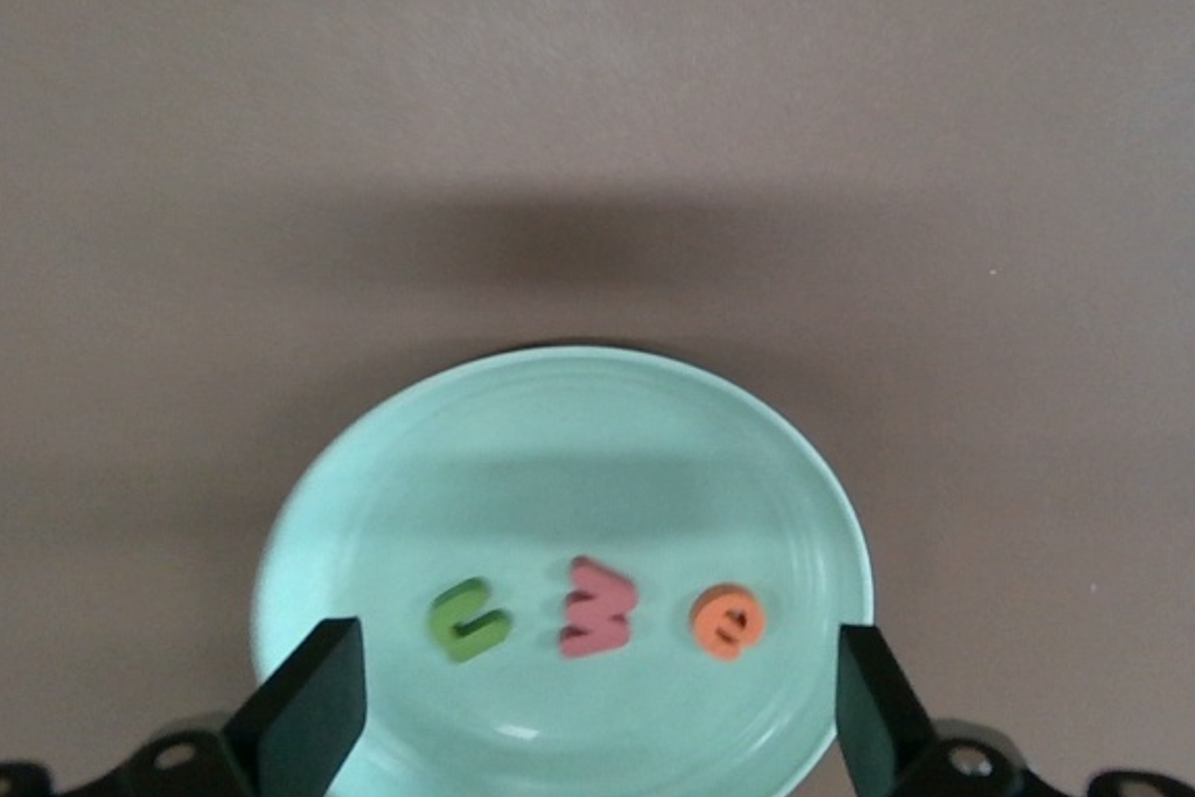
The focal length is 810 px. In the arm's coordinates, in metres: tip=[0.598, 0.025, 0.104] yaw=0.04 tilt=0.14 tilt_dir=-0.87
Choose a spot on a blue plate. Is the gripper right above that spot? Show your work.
Blue plate: pixel (515, 463)
Going straight down, the gripper lands at: (596, 457)
Offset right in the picture ≈ -0.027 m
Offset up in the picture ≈ -0.001 m
Picture right, in the arm's axes = (cos(yaw), sin(yaw)) = (cos(0.04), sin(0.04)) = (0.999, 0.040)
Picture up, in the arm's axes = (-sin(yaw), cos(yaw)) = (-0.040, 0.999)
Move = offset right × picture right + offset up × picture up = -0.027 × (0.999, 0.040) + (-0.001) × (-0.040, 0.999) = (-0.027, -0.002) m
Goal = tip + move = (0.598, 0.025) + (-0.027, -0.002) = (0.571, 0.023) m
Distance to move = √((-0.027)² + (-0.002)²) = 0.027 m
Lined up (within 0.02 m)? 0.027 ≥ 0.02, so no
